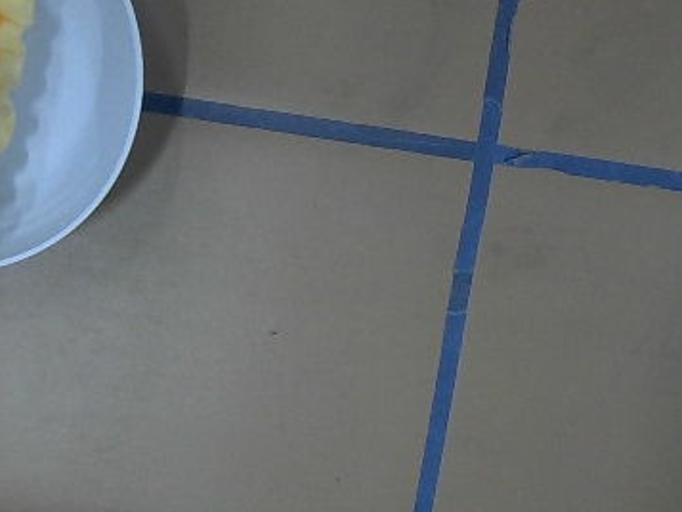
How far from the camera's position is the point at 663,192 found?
1.442 ft

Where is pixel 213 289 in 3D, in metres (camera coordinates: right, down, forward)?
(-0.066, 0.017, 0.468)

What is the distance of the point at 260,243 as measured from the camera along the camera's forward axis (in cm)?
46.0

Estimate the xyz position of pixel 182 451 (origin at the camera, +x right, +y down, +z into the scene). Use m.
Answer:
(-0.085, 0.106, 0.489)

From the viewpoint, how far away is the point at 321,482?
1.598ft

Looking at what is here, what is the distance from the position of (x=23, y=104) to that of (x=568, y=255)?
285 mm

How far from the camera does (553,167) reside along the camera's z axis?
44.1 cm

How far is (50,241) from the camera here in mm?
437

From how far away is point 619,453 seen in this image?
47.1 centimetres

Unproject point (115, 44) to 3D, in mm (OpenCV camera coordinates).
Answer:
(-108, -101, 429)

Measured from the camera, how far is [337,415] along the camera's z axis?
478 millimetres

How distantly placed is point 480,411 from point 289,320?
11.3cm

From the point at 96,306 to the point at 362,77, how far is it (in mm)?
183

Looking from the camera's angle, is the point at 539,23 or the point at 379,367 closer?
the point at 539,23

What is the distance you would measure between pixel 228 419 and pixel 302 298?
7.9 cm

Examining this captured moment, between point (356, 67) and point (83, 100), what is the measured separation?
0.136 meters

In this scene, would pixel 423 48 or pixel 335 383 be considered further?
pixel 335 383

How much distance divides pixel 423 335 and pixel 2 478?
0.243 metres

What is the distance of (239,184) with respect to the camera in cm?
45.5

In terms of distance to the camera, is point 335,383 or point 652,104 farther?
point 335,383

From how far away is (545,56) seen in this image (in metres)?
0.430
